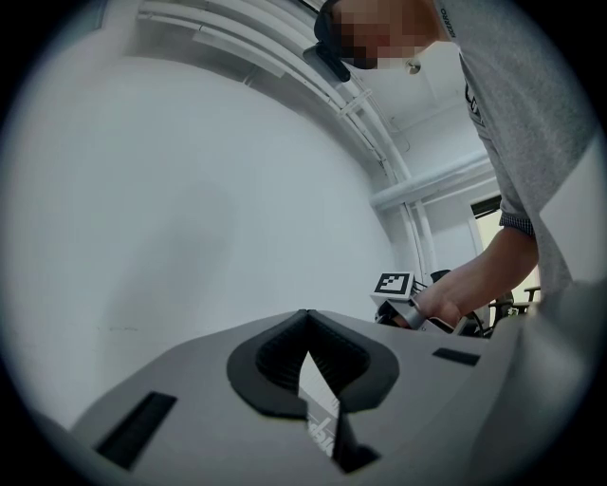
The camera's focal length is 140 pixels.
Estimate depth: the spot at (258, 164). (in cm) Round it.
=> About 67cm.
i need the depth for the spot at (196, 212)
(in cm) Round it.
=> It's 43cm away.
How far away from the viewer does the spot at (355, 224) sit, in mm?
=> About 1146mm from the camera.
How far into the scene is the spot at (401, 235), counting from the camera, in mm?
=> Estimated at 1635mm.
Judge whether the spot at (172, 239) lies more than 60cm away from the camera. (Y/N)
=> N
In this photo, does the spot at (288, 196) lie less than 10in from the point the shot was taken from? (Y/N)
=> N
